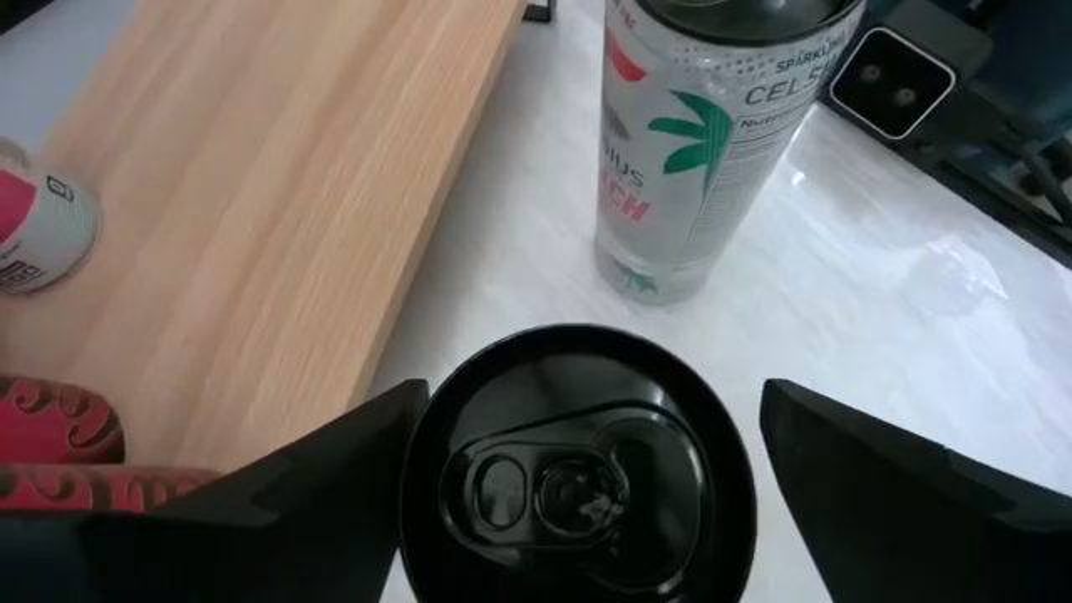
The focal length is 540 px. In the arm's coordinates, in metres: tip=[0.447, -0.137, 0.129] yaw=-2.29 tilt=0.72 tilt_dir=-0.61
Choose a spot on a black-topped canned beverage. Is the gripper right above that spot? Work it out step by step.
Black-topped canned beverage: pixel (570, 478)
Going straight down, the gripper lands at: (590, 400)
Error right in the picture ~ -0.003 m
Error up in the picture ~ -0.016 m
Picture right, in the arm's axes = (cos(yaw), sin(yaw)) = (cos(-2.29), sin(-2.29)) = (-0.659, -0.752)
Picture up, in the arm's axes = (-sin(yaw), cos(yaw)) = (0.752, -0.659)
Move = error right * picture right + error up * picture up = -0.003 * (-0.659, -0.752) + (-0.016) * (0.752, -0.659) = (-0.010, 0.013) m
New position = tip + move = (0.447, -0.137) + (-0.010, 0.013) = (0.437, -0.124) m
Length of the move = sqrt((-0.010)**2 + 0.013**2) = 0.016 m
Lined up (within 0.02 m)? 0.016 < 0.02, so yes
